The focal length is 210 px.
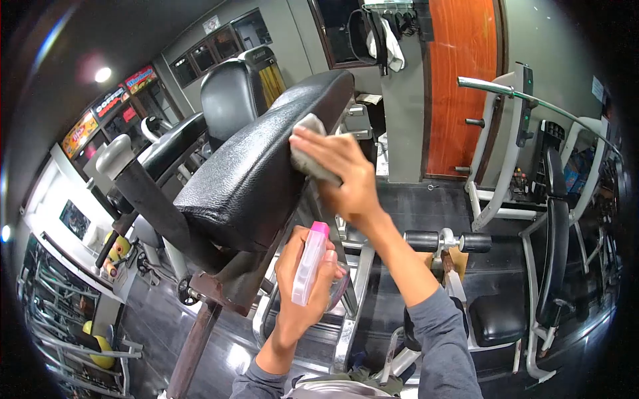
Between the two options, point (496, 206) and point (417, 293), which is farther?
point (496, 206)

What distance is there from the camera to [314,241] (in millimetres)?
204

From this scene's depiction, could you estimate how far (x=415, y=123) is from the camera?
1370mm

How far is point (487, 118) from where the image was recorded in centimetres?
96.0

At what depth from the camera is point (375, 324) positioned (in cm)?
121.2

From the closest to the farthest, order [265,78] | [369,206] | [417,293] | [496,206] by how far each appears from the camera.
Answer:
[369,206], [417,293], [496,206], [265,78]

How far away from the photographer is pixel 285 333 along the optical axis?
0.737 feet

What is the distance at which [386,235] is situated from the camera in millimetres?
268

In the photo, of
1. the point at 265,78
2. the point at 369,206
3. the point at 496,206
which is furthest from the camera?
the point at 265,78

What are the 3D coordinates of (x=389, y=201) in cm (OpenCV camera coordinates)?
(72.0, -8.0, 196.8)

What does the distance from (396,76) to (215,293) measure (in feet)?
4.891

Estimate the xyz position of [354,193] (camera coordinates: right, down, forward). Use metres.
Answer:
(0.043, -0.019, 0.237)

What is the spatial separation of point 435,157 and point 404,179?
1.264 ft

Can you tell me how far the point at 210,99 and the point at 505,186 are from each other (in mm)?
1610

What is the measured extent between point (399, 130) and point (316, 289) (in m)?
1.573

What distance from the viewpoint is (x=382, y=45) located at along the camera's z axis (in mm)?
866

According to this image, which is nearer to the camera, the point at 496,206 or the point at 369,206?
the point at 369,206

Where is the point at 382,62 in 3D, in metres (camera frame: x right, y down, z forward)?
(0.398, -0.904, 0.965)

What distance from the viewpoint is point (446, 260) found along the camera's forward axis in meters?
0.982

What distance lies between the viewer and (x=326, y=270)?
7.68 inches

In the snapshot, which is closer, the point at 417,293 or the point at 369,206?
the point at 369,206

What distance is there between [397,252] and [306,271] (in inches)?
5.68

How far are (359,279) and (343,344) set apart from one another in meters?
0.453
